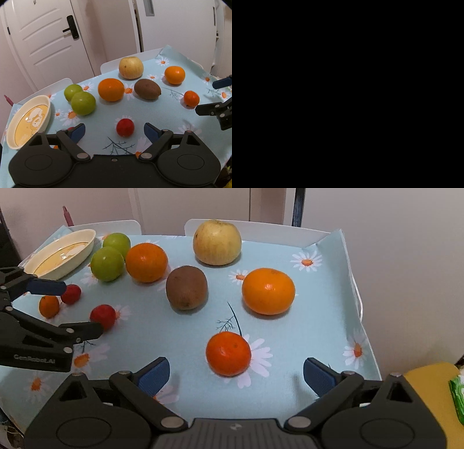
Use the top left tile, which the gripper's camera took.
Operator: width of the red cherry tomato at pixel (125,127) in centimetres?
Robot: 3.1 centimetres
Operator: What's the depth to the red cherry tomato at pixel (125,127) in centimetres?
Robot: 17.3 centimetres
